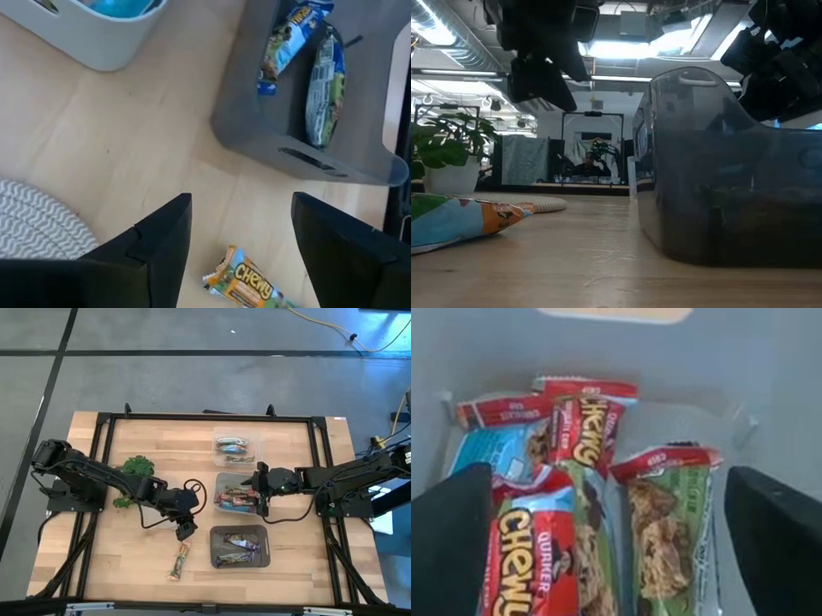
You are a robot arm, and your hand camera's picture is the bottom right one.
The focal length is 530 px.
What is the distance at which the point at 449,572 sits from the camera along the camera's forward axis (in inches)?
3.05

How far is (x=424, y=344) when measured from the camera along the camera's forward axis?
0.174 m

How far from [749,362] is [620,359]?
49mm

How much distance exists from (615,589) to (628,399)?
0.076m

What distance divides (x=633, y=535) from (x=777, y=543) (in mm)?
99

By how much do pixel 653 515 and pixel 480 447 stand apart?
0.067 m

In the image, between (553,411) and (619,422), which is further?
(619,422)

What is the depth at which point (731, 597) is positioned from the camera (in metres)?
0.201

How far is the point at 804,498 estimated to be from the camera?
0.093 meters

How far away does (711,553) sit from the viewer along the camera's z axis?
19.7cm

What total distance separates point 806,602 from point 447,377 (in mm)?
155

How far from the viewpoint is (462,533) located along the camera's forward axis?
3.26 inches

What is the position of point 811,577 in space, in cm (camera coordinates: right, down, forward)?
(2.8, 1.7, 8.2)

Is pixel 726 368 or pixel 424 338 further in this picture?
pixel 726 368

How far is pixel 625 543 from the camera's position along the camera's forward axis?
0.642 feet

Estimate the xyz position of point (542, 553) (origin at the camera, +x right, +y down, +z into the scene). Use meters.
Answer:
(-0.022, 0.026, 0.156)

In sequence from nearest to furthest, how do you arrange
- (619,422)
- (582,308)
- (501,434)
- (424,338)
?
(424,338), (501,434), (619,422), (582,308)

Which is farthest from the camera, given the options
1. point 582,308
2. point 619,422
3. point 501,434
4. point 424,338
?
point 582,308

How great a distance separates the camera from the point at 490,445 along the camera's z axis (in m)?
0.193

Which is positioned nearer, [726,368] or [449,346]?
[449,346]

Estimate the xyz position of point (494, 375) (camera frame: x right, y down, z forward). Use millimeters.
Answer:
(-50, -35, 211)

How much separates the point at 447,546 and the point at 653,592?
106mm

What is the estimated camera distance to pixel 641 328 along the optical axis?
19.7cm
